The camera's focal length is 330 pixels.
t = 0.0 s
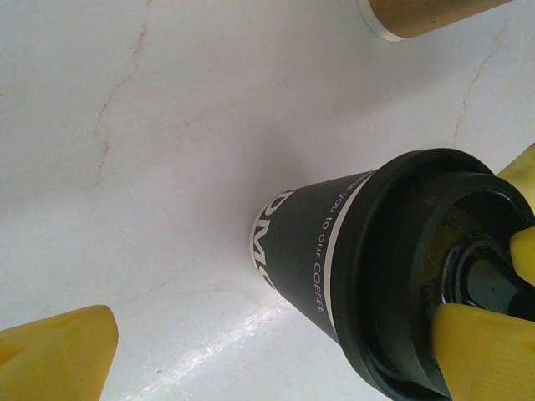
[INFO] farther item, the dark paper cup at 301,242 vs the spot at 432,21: the spot at 432,21
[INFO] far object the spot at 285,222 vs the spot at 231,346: the spot at 231,346
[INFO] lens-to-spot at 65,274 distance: 158mm
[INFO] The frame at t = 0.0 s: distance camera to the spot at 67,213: 158mm
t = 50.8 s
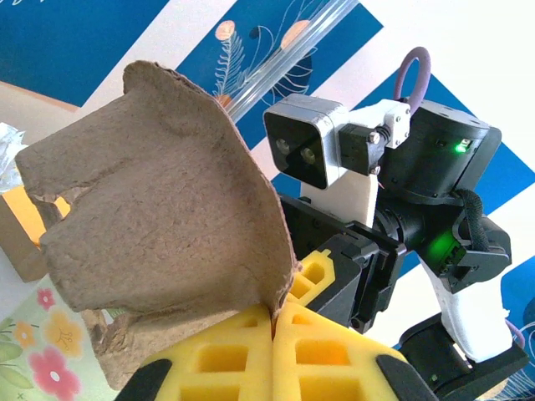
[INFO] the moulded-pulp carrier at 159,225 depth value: 96mm
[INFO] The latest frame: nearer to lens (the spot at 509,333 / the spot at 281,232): the spot at 281,232
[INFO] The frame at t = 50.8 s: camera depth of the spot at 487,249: 239mm
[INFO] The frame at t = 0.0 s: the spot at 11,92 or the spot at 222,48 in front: the spot at 11,92
